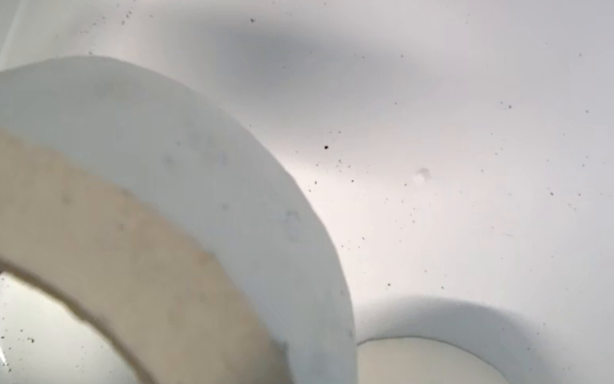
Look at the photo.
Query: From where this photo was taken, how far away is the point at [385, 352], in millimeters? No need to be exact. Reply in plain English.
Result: Somewhere near 235 mm.
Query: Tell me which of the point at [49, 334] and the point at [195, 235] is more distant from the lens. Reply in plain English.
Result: That's the point at [49, 334].
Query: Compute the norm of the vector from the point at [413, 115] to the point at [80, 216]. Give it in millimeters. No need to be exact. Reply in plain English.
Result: I'd say 169 mm.
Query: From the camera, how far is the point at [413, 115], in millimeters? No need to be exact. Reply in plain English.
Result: Approximately 217 mm.
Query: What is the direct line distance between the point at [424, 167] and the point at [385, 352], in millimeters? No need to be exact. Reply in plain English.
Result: Just about 75 mm.
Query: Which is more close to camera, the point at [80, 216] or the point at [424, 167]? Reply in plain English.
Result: The point at [80, 216] is nearer the lens.
